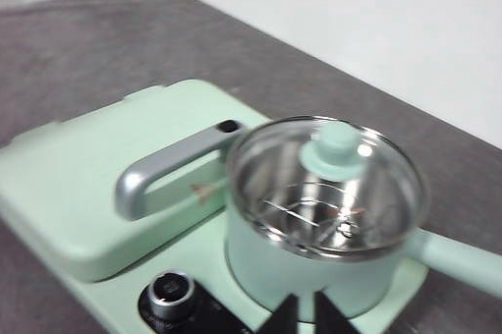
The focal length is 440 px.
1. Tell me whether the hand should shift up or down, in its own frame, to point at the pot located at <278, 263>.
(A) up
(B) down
B
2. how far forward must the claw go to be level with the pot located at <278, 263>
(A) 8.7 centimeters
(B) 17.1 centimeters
B
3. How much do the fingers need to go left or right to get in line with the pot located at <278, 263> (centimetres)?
left: 1.9 centimeters
